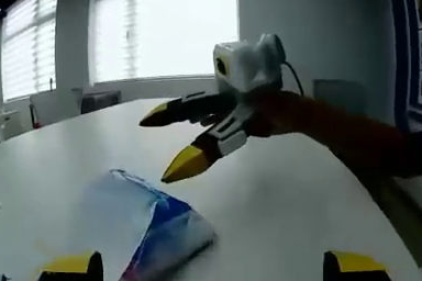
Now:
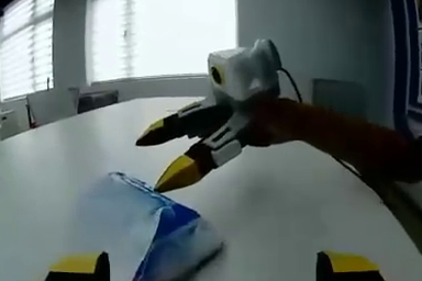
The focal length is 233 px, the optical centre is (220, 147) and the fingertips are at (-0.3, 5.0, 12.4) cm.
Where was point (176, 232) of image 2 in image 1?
[169, 223]
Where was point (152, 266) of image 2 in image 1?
[148, 252]
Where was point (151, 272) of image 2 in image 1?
[147, 258]
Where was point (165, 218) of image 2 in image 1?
[159, 210]
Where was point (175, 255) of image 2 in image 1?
[169, 244]
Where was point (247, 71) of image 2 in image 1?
[252, 64]
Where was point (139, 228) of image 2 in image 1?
[136, 219]
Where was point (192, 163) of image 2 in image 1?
[200, 152]
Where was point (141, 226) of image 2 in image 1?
[138, 217]
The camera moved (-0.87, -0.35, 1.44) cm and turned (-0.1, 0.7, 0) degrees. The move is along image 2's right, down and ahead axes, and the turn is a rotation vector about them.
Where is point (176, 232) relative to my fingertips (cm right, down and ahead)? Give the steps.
Match in image 1: (169, 223)
Lens distortion: too large to triangulate
Depth ≈ 16.6 cm
Right of the camera ≈ -3.3 cm
Down from the camera ≈ 6.5 cm
From the fingertips = (right, down, depth) − fingertips = (-3.3, 6.5, 16.6) − (-0.3, 5.0, 12.4) = (-3.0, 1.5, 4.2) cm
Between the fingers? no
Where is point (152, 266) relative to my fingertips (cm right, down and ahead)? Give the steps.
Match in image 1: (148, 252)
Lens distortion: too large to triangulate
Depth ≈ 14.8 cm
Right of the camera ≈ -4.9 cm
Down from the camera ≈ 8.6 cm
From the fingertips = (right, down, depth) − fingertips = (-4.9, 8.6, 14.8) − (-0.3, 5.0, 12.4) = (-4.6, 3.6, 2.4) cm
Between the fingers? no
